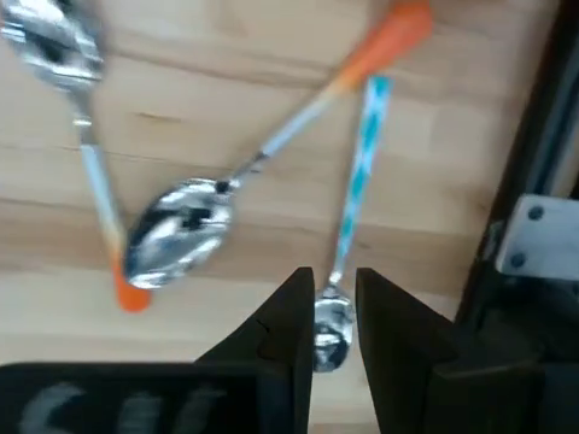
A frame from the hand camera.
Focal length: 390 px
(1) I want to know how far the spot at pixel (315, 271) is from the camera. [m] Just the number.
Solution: 0.238
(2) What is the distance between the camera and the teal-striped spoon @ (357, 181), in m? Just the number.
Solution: 0.221
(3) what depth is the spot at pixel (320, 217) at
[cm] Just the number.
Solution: 22.6
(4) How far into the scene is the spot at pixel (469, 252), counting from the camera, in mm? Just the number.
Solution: 251
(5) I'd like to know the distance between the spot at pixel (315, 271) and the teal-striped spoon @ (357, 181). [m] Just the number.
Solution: 0.061
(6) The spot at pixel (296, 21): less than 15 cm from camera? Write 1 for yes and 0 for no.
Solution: 0
